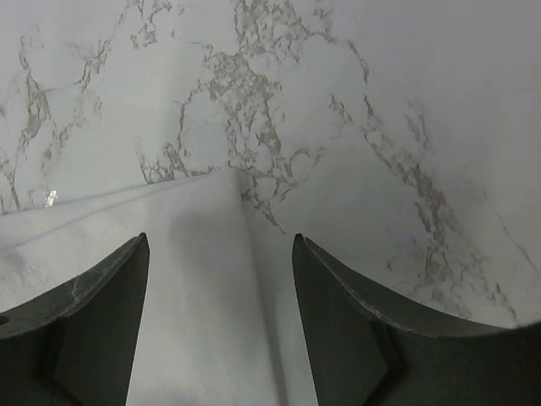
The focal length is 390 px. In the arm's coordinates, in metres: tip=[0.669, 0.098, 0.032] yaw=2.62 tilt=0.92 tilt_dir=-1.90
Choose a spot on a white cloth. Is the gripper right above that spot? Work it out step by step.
White cloth: at (202, 369)
Where the gripper would land: (227, 243)
Offset right in the picture ≈ -0.012 m
Offset up in the picture ≈ -0.054 m
Picture right, in the arm's axes = (cos(yaw), sin(yaw)) = (cos(2.62), sin(2.62)) = (-0.867, 0.498)
Picture up, in the arm's axes = (-sin(yaw), cos(yaw)) = (-0.498, -0.867)
Move = offset right · picture right + offset up · picture up = -0.012 · (-0.867, 0.498) + (-0.054) · (-0.498, -0.867) = (0.037, 0.041) m
Goal = tip + move = (0.669, 0.098) + (0.037, 0.041) = (0.706, 0.139) m
Distance to move = √(0.037² + 0.041²) = 0.055 m
Lined up (within 0.02 m)? 0.055 ≥ 0.02, so no
